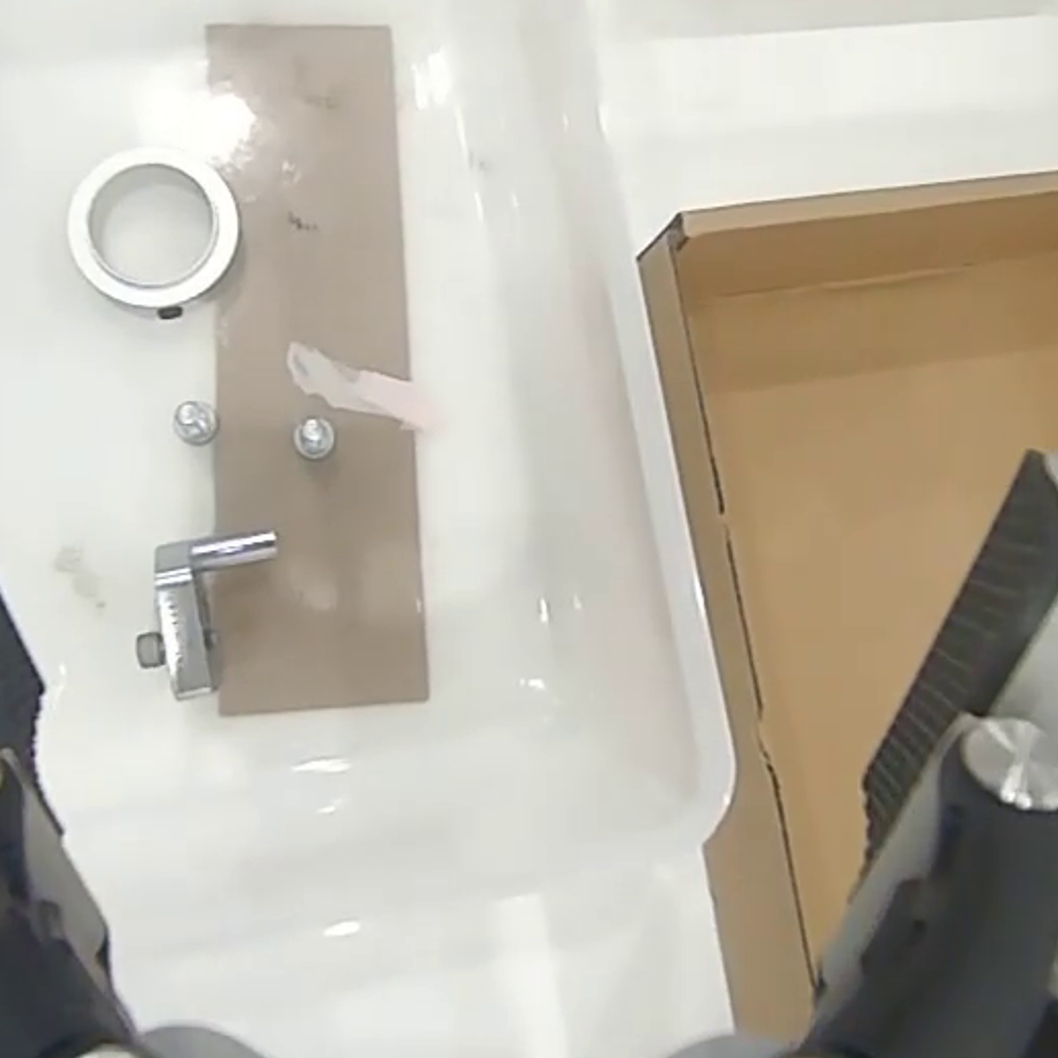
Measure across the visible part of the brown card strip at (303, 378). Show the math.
True size ~ 21.7 cm
Edges: (283, 25), (322, 708)
Size in pixels = sqrt((322 - 283)**2 + (708 - 25)**2) = 684 px
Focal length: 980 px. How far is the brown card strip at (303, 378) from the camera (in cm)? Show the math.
Distance from the camera = focal length * true size / size in pixels = 980 * 21.7 / 684 = 31.1 cm
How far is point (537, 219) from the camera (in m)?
0.32
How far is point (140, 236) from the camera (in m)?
0.30
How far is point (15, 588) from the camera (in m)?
0.28
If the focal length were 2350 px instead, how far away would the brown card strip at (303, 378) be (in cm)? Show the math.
Distance from the camera = focal length * true size / size in pixels = 2350 * 21.7 / 684 = 74.6 cm
